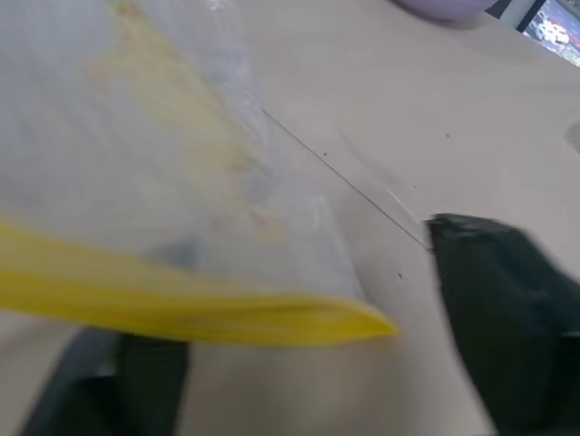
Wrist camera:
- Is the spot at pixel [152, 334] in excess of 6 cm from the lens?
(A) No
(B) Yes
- B
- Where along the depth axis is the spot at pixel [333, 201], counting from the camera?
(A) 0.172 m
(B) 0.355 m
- A
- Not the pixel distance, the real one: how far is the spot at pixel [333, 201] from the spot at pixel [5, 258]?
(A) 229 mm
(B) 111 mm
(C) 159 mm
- B
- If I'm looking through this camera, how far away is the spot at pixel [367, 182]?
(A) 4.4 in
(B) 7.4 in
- B
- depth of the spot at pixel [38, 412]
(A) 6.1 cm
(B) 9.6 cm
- A
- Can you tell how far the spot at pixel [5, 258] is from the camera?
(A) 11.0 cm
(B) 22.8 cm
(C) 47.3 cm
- A
